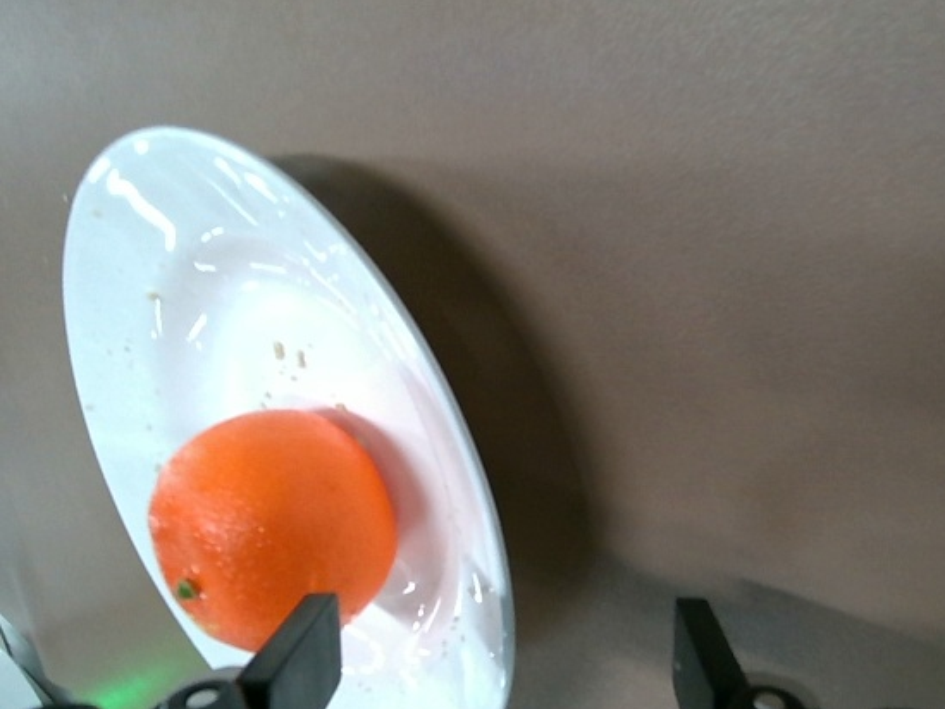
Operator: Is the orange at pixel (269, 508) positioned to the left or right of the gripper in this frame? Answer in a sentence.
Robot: The side of the gripper that the orange at pixel (269, 508) is on is the left.
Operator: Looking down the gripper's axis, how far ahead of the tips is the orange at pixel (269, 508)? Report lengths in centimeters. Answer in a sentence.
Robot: The forward offset of the orange at pixel (269, 508) from the gripper's fingertips along the tool axis is 1.4 cm.
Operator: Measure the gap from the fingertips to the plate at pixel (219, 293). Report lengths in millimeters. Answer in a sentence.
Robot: From the fingertips, the distance to the plate at pixel (219, 293) comes to 146 mm.
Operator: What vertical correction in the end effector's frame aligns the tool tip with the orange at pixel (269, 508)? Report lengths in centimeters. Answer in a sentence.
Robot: The up/down offset of the orange at pixel (269, 508) from the tool axis, in the end effector's frame, is 2.4 cm up.
